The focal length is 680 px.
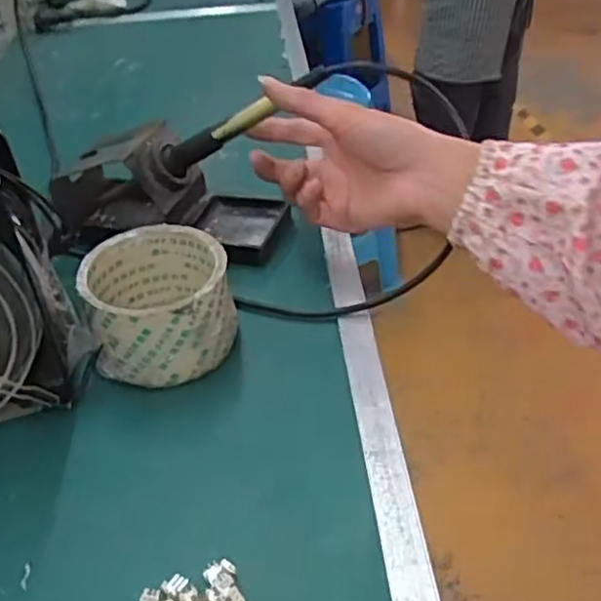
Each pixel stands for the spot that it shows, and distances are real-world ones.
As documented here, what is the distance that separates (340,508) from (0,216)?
0.665 feet

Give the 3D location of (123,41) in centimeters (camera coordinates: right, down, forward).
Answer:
(-26.3, -38.4, 100.9)

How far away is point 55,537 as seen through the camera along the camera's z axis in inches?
12.09

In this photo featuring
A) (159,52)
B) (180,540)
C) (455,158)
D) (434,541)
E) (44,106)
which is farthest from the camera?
(434,541)

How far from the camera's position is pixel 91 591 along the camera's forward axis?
0.935 ft

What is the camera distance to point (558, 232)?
374mm

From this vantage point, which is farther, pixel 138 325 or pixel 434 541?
pixel 434 541

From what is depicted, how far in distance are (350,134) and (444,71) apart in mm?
1286

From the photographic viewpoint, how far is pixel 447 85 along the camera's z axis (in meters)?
1.65

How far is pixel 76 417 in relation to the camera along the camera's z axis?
36.5 centimetres

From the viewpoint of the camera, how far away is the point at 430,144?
40.7cm

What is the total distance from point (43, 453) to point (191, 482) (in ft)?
0.27

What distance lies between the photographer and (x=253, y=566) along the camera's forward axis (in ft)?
0.95

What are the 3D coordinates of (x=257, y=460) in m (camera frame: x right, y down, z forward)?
(-0.022, 0.080, 0.339)

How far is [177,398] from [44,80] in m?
0.53

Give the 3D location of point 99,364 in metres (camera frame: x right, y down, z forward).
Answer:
(-0.115, 0.036, 0.383)

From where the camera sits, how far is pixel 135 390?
37.9 cm

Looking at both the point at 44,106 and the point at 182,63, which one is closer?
the point at 44,106

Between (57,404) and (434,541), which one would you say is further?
(434,541)

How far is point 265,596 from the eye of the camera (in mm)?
279

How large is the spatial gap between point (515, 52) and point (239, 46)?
37.40 inches

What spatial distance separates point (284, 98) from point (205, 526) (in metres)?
0.26

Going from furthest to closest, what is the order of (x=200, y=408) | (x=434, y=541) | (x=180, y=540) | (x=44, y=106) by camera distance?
(x=434, y=541) > (x=44, y=106) > (x=200, y=408) > (x=180, y=540)
